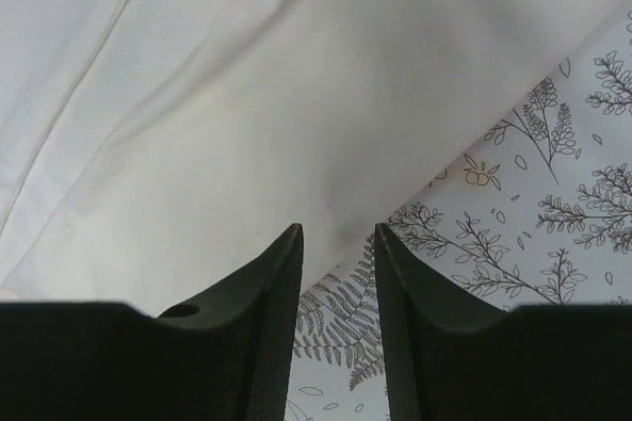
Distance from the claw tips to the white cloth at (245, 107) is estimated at 6.6 cm.
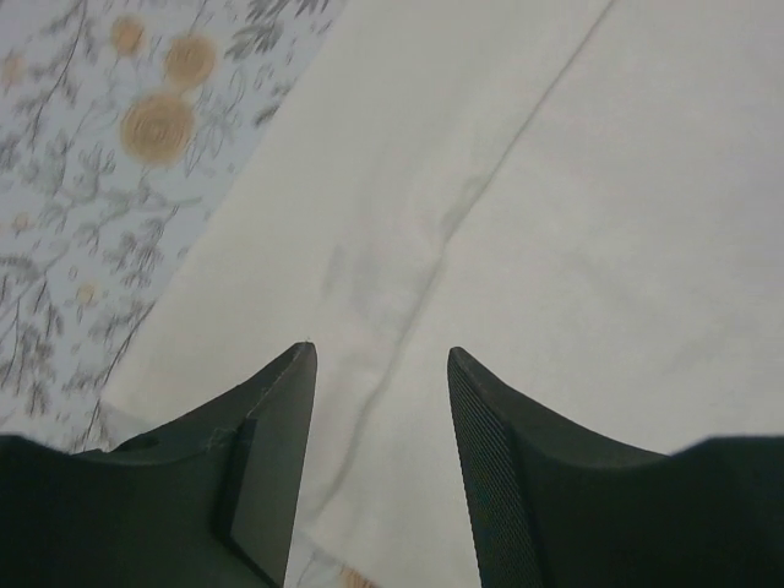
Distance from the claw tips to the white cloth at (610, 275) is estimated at 14.7 cm.
